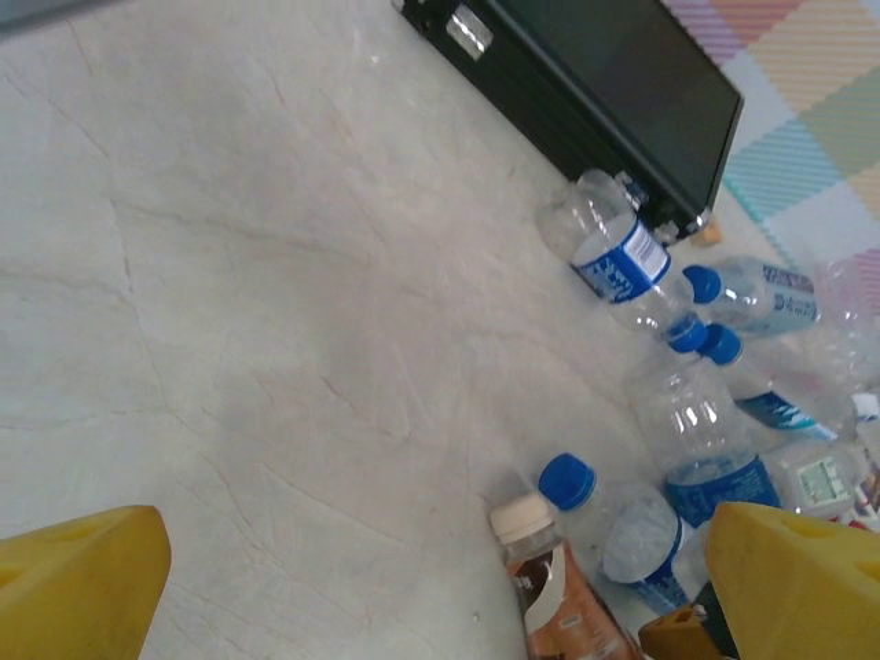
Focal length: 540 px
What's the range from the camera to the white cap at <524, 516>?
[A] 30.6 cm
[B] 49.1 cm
[A]
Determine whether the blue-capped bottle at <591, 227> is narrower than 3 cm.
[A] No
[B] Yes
[A]
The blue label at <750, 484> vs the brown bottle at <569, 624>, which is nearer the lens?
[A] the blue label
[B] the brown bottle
[B]
